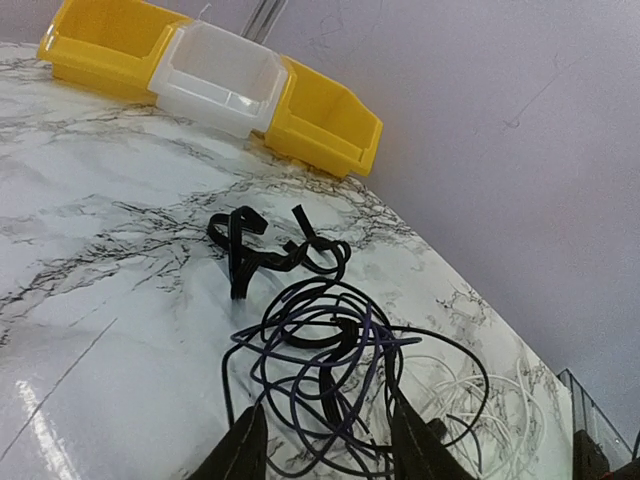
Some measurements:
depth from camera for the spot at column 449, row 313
It's 11.0 inches away.
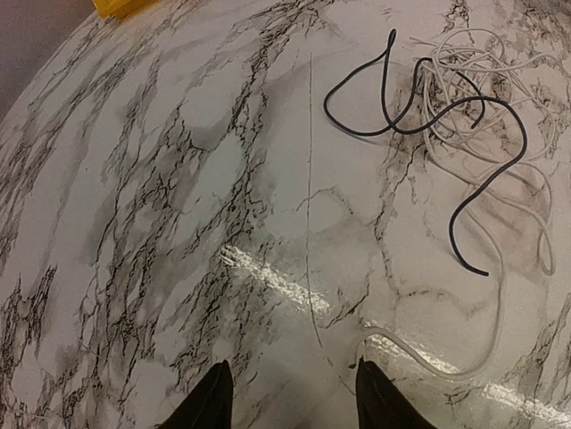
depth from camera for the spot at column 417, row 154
It's 6.0 inches away.
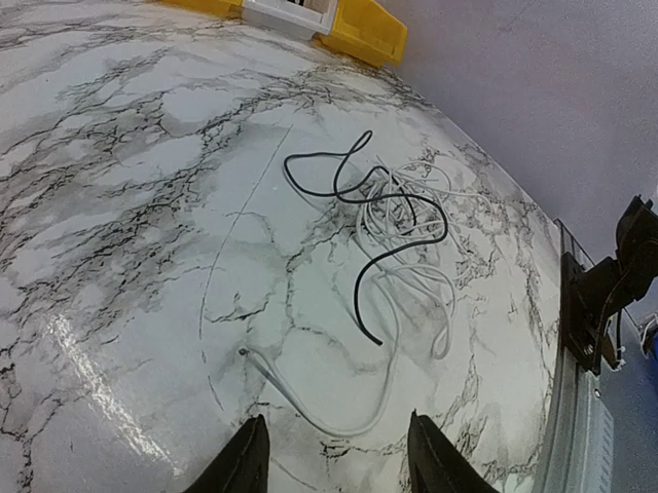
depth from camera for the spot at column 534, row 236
It's 14.9 inches away.
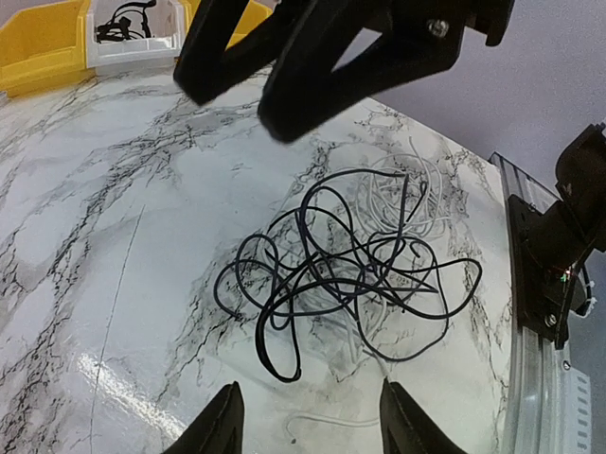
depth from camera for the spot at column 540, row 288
It's 9.8 inches away.
